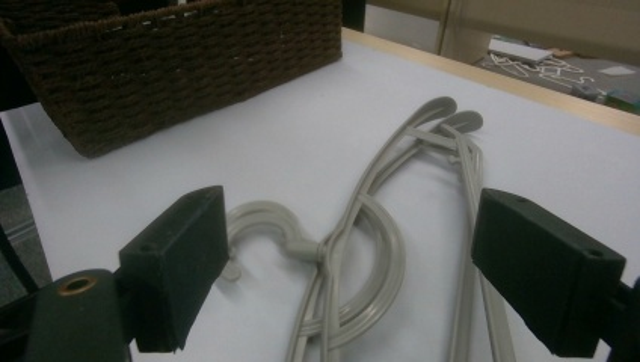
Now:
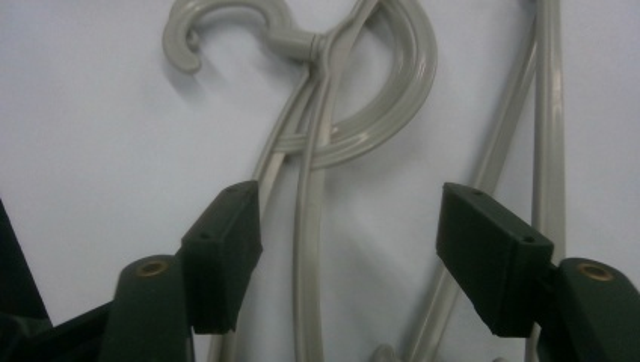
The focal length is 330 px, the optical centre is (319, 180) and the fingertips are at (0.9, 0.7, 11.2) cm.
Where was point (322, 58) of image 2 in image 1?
[325, 258]
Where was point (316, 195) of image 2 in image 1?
out of view
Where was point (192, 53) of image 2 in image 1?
[233, 264]
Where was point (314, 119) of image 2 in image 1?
[326, 305]
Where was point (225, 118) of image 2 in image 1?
[260, 311]
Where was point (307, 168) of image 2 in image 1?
[325, 349]
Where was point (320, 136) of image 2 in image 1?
[332, 319]
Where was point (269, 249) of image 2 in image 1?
out of view
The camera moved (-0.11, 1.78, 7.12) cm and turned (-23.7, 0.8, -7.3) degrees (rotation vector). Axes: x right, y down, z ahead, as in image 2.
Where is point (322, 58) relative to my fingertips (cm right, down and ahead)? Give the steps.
Same point in image 1: (325, 258)
Lens distortion: small
Without the rotation = (325, 258) rotated by (23.7, -0.8, 7.3) degrees = (319, 120)
Disparity in y = 120 − 58 = 62 px
Pixels from centre = 120 − 180 = -60 px
Depth = (focal length × move down − pixels from centre × move ahead) ÷ disparity = (330 × 1.78 − (-60) × 7.12) ÷ 62 = (587.4 − (-427.2)) ÷ 62 = 1014.6 ÷ 62 = 16.4 cm
Right of the camera = (x − centre x) × depth ÷ focal length = (322 − 319) × 16.4 ÷ 330 = 0.1 cm
Down from the camera = (y − centre y) × depth ÷ focal length = (58 − 180) × 16.4 ÷ 330 = -6.1 cm
From the fingertips = (right, down, depth) − fingertips = (0.1, -6.1, 16.4) − (0.9, 0.7, 11.2) = (-0.8, -6.8, 5.2) cm
If I closed now, would that point be between the fingertips? no
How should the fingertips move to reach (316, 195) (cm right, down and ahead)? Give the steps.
Same point in image 1: out of view, so can't triangulate
Depth by eye ≈ 14.2 cm
Right of the camera = (x − centre x) × depth ÷ focal length = (316 − 319) × 14.2 ÷ 330 = -0.1 cm
Down from the camera = (y − centre y) × depth ÷ focal length = (195 − 180) × 14.2 ÷ 330 = 0.6 cm
From the fingertips = (right, down, depth) − fingertips = (-0.1, 0.6, 14.2) − (0.9, 0.7, 11.2) = (-1.0, -0.1, 3.0) cm
If I closed now, would that point be between the fingertips? no
